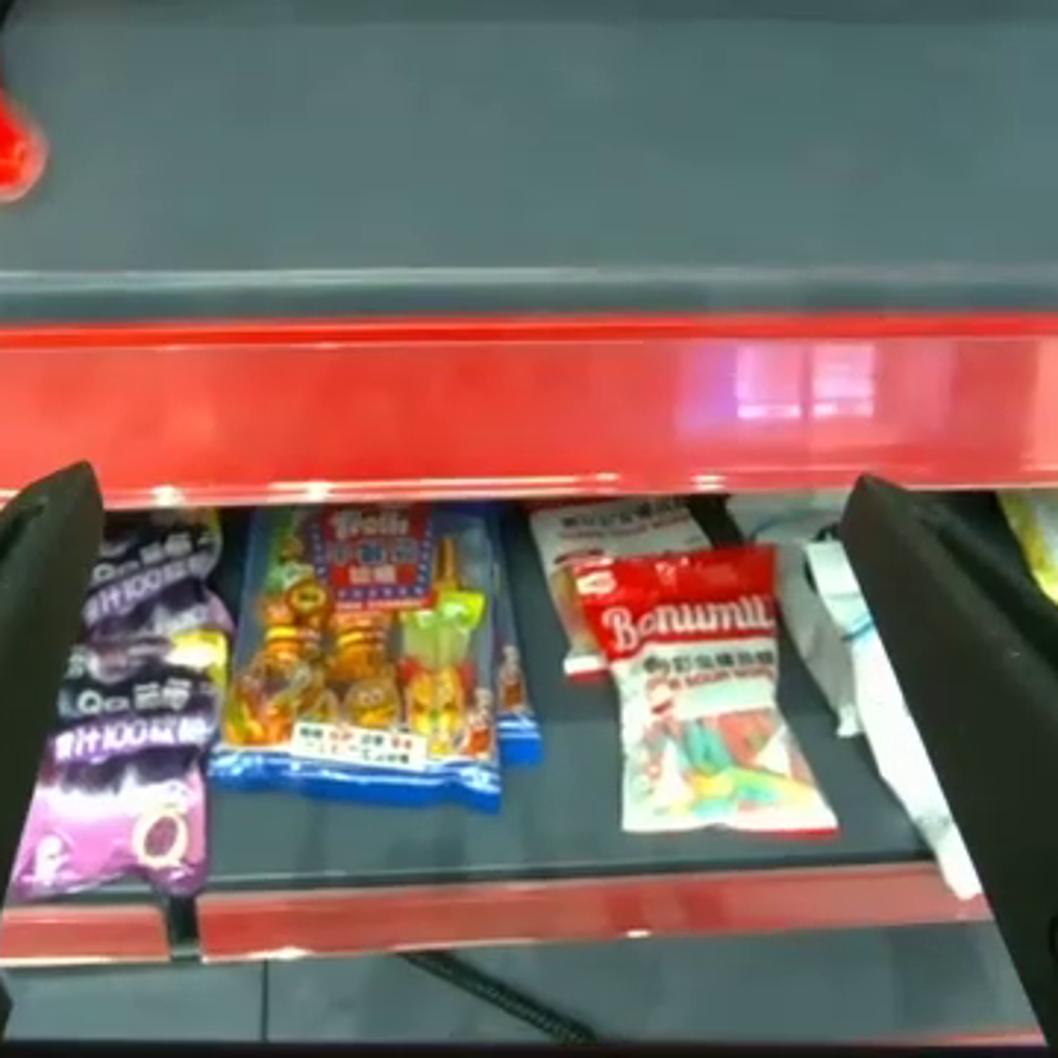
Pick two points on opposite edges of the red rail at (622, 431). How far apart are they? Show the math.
Physical size ≈ 3.8 cm
Endpoints: (621, 321), (623, 492)
Apparent size = √((623 - 621)² + (492 - 321)²) = 171 px
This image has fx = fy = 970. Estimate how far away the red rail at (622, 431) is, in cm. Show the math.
Depth = focal length × physical size / apparent size = 970 × 3.8 / 171 = 21.6 cm
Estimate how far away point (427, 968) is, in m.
0.843
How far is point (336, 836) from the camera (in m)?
0.527
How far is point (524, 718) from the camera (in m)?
0.564
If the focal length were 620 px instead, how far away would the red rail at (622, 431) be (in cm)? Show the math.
Depth = focal length × physical size / apparent size = 620 × 3.8 / 171 = 13.8 cm
